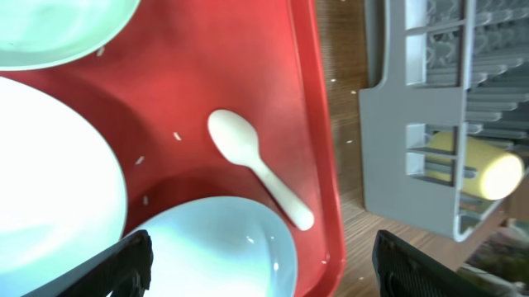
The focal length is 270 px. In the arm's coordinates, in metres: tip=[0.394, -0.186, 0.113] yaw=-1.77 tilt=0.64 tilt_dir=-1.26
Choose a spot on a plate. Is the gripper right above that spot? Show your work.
Plate: pixel (225, 248)
Where the gripper would land: (173, 172)
Offset right in the image ≈ 0.042 m
Offset up in the image ≈ -0.074 m
Image right, in the arm's axes = (cos(yaw), sin(yaw)) = (cos(-1.77), sin(-1.77)) = (-0.198, -0.980)
Image up, in the arm's axes = (-sin(yaw), cos(yaw)) = (0.980, -0.198)
Move = offset right × image right + offset up × image up = 0.042 × (-0.198, -0.980) + (-0.074) × (0.980, -0.198) = (-0.081, -0.027) m
Goal = tip + move = (0.394, -0.186) + (-0.081, -0.027) = (0.313, -0.213) m
Length of the move = √((-0.081)² + (-0.027)²) = 0.085 m
Lined up (within 0.02 m)? 0.085 ≥ 0.02, so no
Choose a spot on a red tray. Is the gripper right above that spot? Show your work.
Red tray: pixel (202, 56)
Where the gripper would land: (173, 172)
Offset right in the image ≈ 0.024 m
Offset up in the image ≈ 0.083 m
Image right, in the arm's axes = (cos(yaw), sin(yaw)) = (cos(-1.77), sin(-1.77)) = (-0.198, -0.980)
Image up, in the arm's axes = (-sin(yaw), cos(yaw)) = (0.980, -0.198)
Move = offset right × image right + offset up × image up = 0.024 × (-0.198, -0.980) + 0.083 × (0.980, -0.198) = (0.077, -0.040) m
Goal = tip + move = (0.394, -0.186) + (0.077, -0.040) = (0.471, -0.226) m
Length of the move = √(0.077² + (-0.040)²) = 0.087 m
Lined up (within 0.02 m)? 0.087 ≥ 0.02, so no
